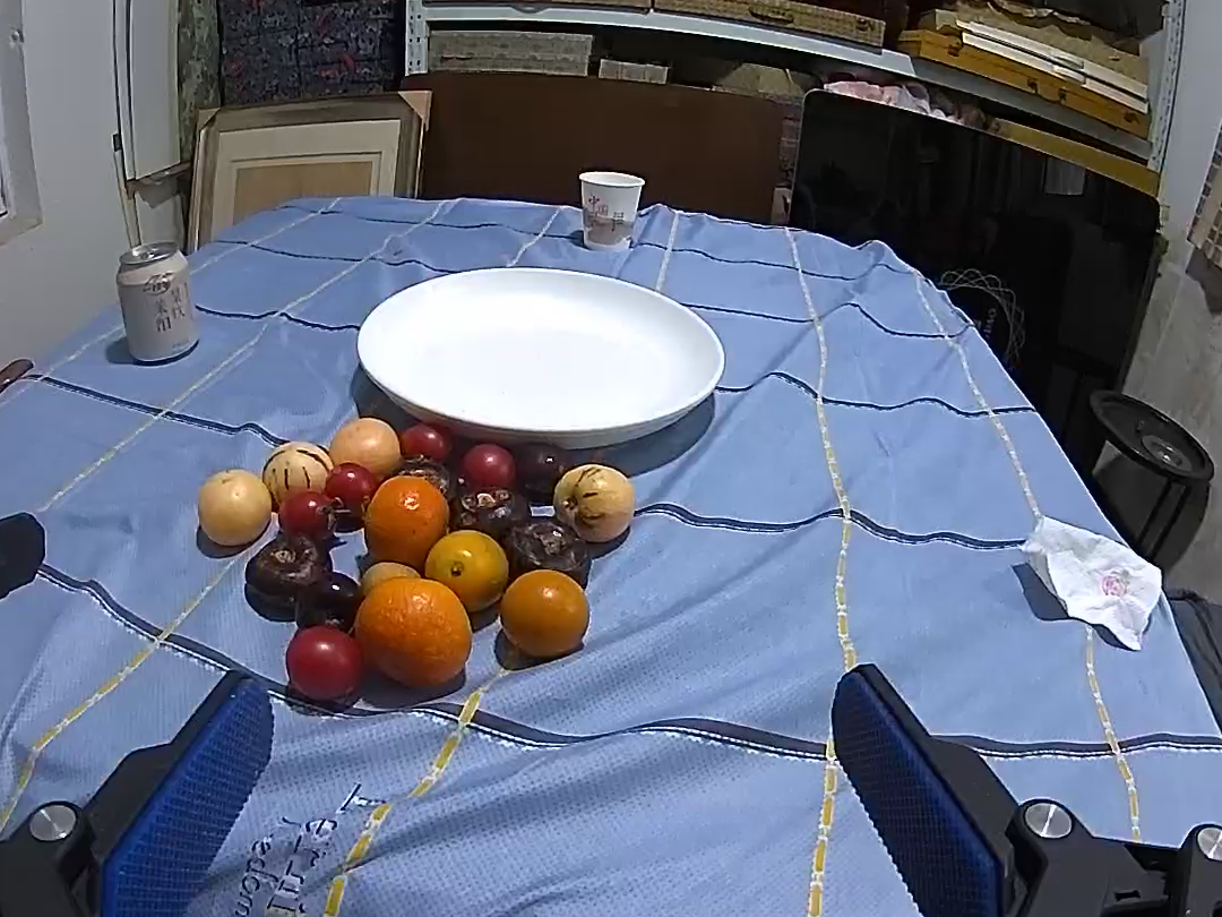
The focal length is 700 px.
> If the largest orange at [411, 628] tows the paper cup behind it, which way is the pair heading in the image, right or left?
Left.
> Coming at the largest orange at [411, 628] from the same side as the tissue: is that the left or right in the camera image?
Right.
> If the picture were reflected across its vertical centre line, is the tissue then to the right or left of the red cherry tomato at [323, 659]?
Left.
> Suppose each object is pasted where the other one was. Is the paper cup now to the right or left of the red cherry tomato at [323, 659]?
Left.
